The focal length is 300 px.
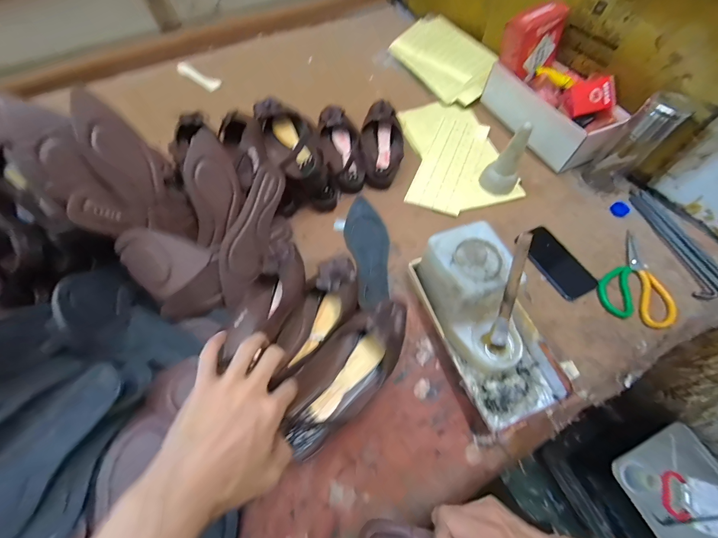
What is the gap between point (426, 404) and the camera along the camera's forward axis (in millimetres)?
451

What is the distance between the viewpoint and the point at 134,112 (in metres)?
0.789

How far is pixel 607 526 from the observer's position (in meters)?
0.819

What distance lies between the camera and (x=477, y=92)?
0.745 m

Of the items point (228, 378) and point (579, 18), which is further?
point (579, 18)

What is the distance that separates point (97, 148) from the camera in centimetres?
38.2

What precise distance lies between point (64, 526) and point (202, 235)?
1.263ft

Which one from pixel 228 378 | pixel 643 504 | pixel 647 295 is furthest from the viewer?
pixel 643 504

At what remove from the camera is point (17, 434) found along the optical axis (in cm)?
37.1

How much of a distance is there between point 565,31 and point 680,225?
17.93 inches

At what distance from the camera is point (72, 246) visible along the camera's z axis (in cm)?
44.8

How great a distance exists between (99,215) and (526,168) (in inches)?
30.00

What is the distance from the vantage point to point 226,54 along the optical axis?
2.811 feet

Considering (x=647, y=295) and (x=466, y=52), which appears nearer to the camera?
(x=647, y=295)

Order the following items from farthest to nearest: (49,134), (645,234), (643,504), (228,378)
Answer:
(643,504) → (645,234) → (49,134) → (228,378)

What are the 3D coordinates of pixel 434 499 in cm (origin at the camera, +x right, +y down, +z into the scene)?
(9.8, 29.8, 39.1)

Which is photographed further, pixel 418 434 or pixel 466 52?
pixel 466 52

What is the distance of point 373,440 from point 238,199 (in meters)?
0.432

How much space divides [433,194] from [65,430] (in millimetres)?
684

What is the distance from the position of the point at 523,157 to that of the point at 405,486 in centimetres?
67.1

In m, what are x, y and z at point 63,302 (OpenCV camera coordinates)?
(-0.340, 0.039, 0.348)

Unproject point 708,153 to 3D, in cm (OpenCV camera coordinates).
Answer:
(62.2, -20.5, 53.7)

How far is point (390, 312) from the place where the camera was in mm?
446
